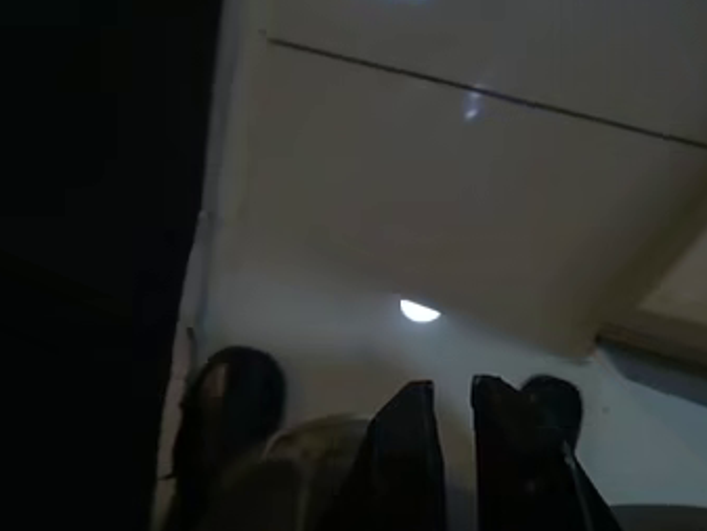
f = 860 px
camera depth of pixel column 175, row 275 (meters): 0.586
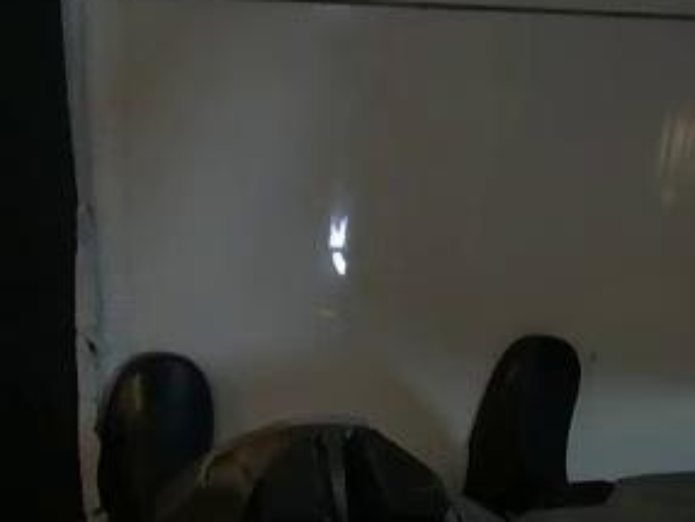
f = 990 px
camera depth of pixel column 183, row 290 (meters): 0.602
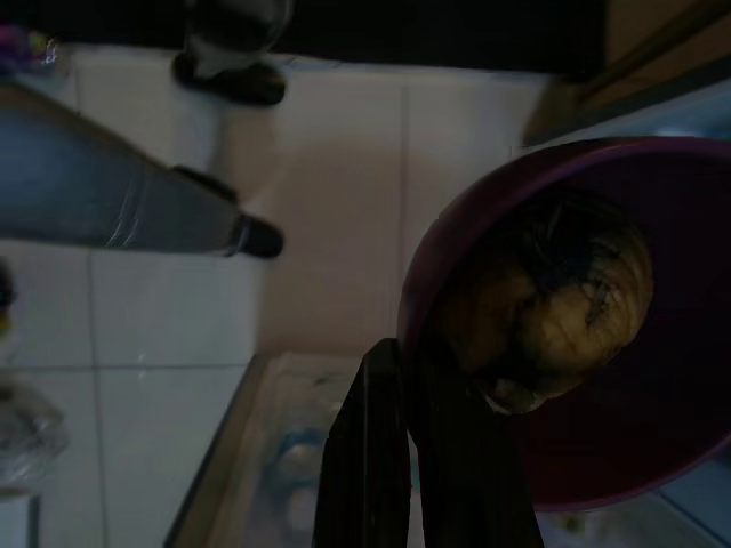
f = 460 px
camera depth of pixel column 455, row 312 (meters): 0.111
